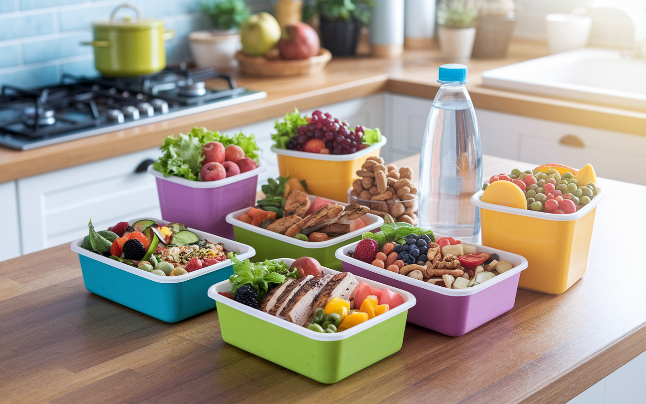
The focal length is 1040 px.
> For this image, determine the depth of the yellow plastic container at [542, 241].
118.2 centimeters.
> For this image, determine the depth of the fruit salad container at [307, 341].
102.2 centimeters.
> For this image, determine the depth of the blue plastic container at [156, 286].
113.4 centimeters.
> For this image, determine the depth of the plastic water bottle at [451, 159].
129.6 centimeters.
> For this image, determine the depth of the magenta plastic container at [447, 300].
109.6 centimeters.
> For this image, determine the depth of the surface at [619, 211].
144.5 centimeters.
